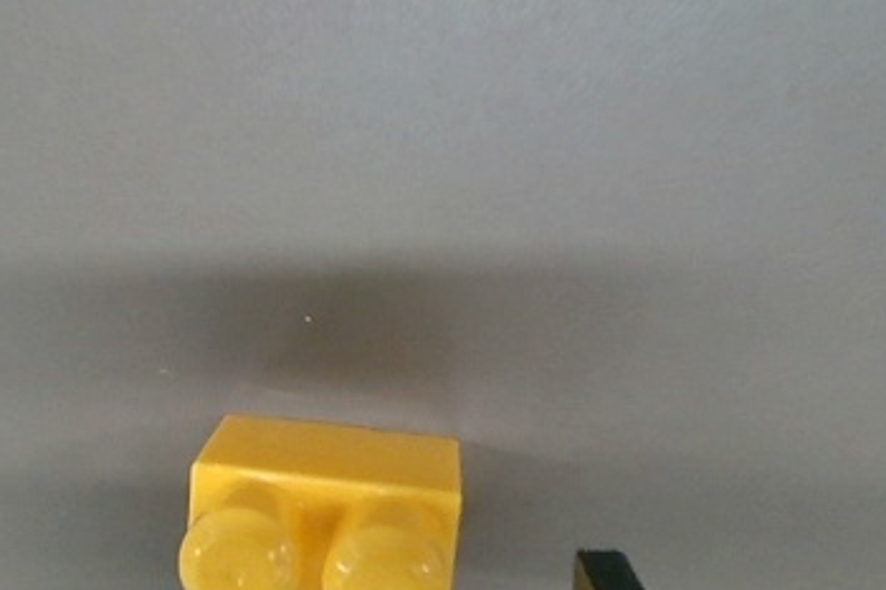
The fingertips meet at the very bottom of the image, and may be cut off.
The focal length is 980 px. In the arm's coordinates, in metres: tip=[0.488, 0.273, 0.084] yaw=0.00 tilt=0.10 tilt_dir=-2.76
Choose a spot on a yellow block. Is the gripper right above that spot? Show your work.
Yellow block: pixel (337, 515)
Spot straight below the gripper: (342, 397)
Error right in the image ≈ 0.002 m
Error up in the image ≈ -0.015 m
Image right, in the arm's axes = (cos(yaw), sin(yaw)) = (cos(0.00), sin(0.00)) = (1.000, 0.000)
Image up, in the arm's axes = (-sin(yaw), cos(yaw)) = (0.000, 1.000)
Move = error right × image right + error up × image up = 0.002 × (1.000, 0.000) + (-0.015) × (0.000, 1.000) = (0.002, -0.015) m
Target = tip + move = (0.488, 0.273) + (0.002, -0.015) = (0.490, 0.258) m
Length of the move = √(0.002² + (-0.015)²) = 0.015 m
Lined up (within 0.02 m)? 0.015 < 0.02, so yes
